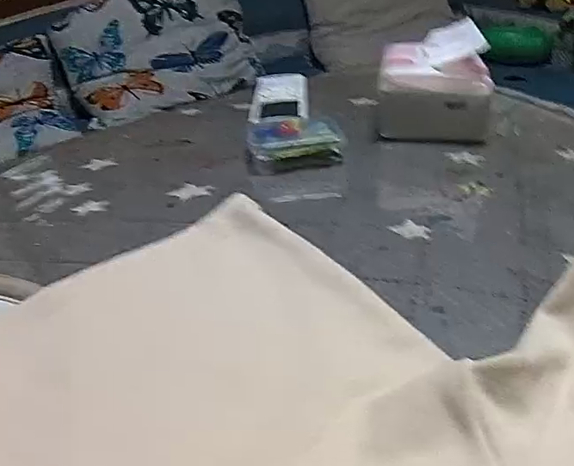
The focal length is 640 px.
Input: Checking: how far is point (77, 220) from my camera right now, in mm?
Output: It's 417 millimeters away.
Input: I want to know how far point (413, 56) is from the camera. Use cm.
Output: Point (413, 56) sits about 50.3 centimeters away.
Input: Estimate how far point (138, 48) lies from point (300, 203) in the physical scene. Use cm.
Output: Around 166.1 centimeters.
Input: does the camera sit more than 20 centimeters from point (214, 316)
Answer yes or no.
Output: Yes
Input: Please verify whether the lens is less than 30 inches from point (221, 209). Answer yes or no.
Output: Yes
